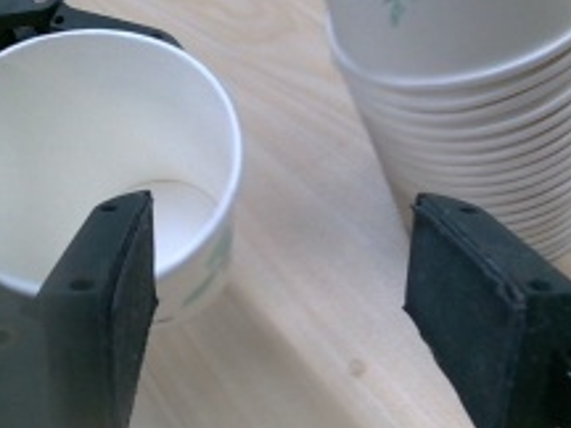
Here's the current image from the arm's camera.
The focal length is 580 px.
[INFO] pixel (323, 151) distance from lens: 27 centimeters
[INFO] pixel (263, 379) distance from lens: 22 centimeters
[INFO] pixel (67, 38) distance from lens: 14 centimeters
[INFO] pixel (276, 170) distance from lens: 27 centimeters
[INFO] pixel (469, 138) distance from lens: 15 centimeters
